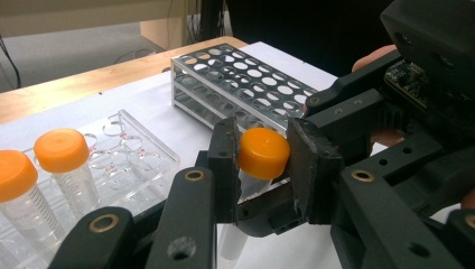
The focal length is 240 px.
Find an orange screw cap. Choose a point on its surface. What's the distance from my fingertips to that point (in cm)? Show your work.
Where the fingertips would meet: at (259, 148), depth: about 11.2 cm
Orange screw cap: at (264, 151), depth: about 10.5 cm
Forward = object depth - fingertip depth = 10.5 - 11.2 = -0.7 cm
Right of the fingertips: about 0.2 cm
Down from the fingertips: about 0.1 cm
Distance = sqrt(forward^2 + right^2 + down^2) = sqrt((-0.7)^2 + 0.2^2 + 0.1^2) = 0.7 cm
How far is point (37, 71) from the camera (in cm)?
153.2
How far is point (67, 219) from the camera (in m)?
0.14
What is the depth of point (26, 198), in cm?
10.8
